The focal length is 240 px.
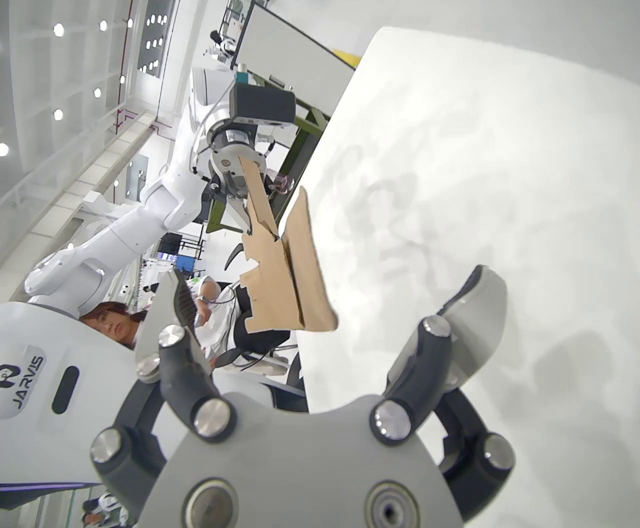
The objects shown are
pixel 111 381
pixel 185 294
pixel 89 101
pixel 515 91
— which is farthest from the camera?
pixel 89 101

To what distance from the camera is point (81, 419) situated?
1.039 feet

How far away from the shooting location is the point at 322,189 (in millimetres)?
583

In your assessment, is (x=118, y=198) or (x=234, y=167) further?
(x=118, y=198)

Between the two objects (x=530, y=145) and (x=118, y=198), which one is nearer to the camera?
(x=530, y=145)

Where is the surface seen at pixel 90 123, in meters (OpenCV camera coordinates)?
(-4.840, -2.706, 4.736)

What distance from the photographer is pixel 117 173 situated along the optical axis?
4976 millimetres

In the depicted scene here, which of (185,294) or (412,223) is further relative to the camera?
(412,223)

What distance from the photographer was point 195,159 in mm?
324

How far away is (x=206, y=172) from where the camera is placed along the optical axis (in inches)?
12.80

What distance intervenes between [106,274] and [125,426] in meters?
0.622

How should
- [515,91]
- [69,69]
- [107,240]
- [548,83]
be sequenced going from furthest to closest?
[69,69]
[107,240]
[515,91]
[548,83]

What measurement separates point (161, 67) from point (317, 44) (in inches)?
229.33

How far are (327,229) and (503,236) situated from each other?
34.4 centimetres

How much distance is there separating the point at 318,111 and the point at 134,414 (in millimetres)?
1207

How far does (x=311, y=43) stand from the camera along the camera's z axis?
4.229 ft

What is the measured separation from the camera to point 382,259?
367 mm

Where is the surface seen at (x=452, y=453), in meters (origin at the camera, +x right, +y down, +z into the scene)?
(0.043, 0.064, 0.068)

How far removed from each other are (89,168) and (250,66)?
553.3cm

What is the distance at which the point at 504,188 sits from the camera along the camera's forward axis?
233mm

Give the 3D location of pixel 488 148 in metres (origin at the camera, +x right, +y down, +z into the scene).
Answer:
(0.193, -0.112, 0.255)

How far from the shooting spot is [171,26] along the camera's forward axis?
4565mm

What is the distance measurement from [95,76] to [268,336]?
672.9 cm
